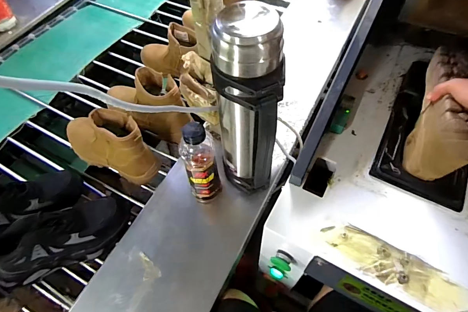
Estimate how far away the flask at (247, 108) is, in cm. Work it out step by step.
Edge pixels: (247, 0), (247, 191)
Actual size ≈ 34.6 cm
Size in pixels = 191 − 0 = 191 px
Focal length ≈ 300 px
Distance = focal length × actual size / size in pixels = 300 × 34.6 / 191 = 54.3 cm
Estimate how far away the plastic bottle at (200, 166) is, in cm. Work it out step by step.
Edge pixels: (187, 123), (211, 200)
Actual size ≈ 16.2 cm
Size in pixels = √((211 − 187)² + (200 − 123)²) = 81 px
Distance = focal length × actual size / size in pixels = 300 × 16.2 / 81 = 60.0 cm
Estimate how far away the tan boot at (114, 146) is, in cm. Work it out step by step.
Edge pixels: (67, 125), (160, 165)
Actual size ≈ 24.1 cm
Size in pixels = √((160 − 67)² + (165 − 125)²) = 101 px
Distance = focal length × actual size / size in pixels = 300 × 24.1 / 101 = 71.6 cm
